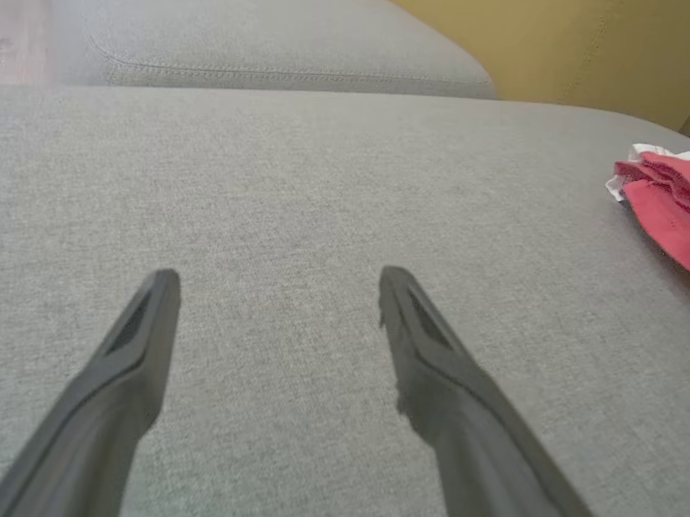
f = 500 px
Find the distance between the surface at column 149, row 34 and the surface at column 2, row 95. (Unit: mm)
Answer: Best guess: 265 mm.
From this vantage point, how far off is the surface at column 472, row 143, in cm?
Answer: It's roughly 36.3 cm from the lens.
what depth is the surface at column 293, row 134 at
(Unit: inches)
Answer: Estimated at 12.1 in.
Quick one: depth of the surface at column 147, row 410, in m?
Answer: Depth: 0.081 m.
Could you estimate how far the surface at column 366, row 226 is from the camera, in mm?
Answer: 241 mm from the camera.
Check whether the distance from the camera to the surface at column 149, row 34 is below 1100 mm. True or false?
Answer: true
